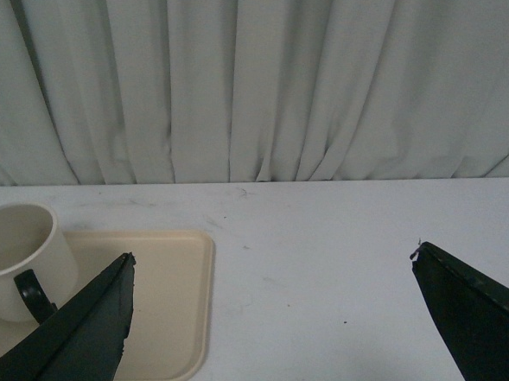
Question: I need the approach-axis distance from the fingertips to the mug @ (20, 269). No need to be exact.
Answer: Around 16cm.

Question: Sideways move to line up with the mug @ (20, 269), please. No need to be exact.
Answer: 21cm to the left.

